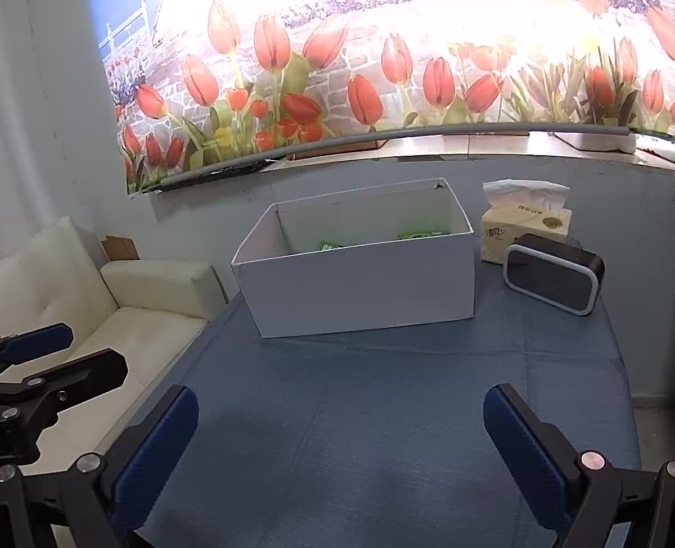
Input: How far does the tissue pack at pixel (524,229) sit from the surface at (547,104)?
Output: 29.0 cm
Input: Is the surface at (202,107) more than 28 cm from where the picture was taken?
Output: Yes
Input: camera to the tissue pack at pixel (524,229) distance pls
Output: 43.4 cm
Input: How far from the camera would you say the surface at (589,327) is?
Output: 34.1 cm
